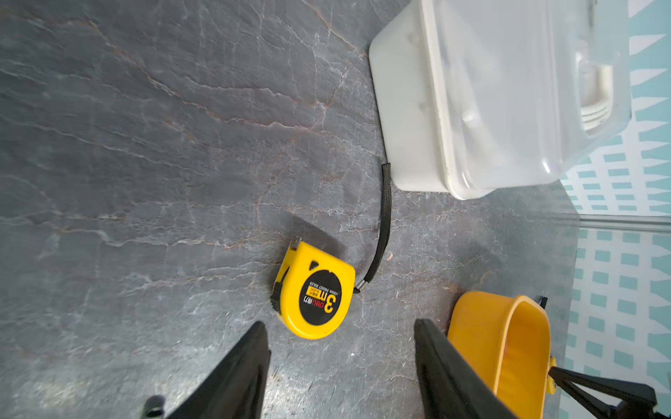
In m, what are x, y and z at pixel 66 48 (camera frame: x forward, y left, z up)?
(0.113, 0.132, 0.070)

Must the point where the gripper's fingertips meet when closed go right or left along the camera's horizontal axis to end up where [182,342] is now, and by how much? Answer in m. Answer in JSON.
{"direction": "left", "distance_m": 0.093}

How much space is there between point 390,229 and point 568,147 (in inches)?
5.57

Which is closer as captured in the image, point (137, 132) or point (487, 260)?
point (137, 132)

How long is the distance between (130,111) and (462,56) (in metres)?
0.20

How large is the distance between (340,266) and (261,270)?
0.184 ft

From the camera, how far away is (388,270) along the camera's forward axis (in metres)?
0.24

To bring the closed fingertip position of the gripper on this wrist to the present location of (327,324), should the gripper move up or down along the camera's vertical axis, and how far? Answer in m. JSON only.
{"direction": "down", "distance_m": 0.029}

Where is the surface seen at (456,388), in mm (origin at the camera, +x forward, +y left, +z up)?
(63, -32, -46)

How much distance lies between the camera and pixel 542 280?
49.9 cm

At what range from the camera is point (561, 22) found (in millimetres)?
130

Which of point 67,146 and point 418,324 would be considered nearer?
point 418,324

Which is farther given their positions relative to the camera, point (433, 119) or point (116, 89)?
point (433, 119)

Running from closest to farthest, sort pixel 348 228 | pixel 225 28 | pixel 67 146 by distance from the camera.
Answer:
pixel 67 146 < pixel 225 28 < pixel 348 228

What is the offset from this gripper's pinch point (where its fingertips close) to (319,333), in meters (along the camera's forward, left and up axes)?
(0.065, 0.013, -0.033)

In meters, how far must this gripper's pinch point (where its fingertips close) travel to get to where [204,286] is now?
0.10

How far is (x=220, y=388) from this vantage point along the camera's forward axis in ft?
0.21

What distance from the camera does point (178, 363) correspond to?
0.14 meters

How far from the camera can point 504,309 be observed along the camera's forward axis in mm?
255

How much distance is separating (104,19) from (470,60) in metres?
0.21

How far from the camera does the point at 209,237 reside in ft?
0.48

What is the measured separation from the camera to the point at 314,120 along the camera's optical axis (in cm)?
18.9

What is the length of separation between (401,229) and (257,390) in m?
0.19

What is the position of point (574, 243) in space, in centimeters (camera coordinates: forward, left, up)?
(64.0, -64.2, -10.3)

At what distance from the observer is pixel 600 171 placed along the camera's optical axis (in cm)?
54.6

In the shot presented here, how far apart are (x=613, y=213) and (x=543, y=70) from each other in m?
0.87

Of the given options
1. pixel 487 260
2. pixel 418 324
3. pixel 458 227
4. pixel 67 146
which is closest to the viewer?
pixel 418 324
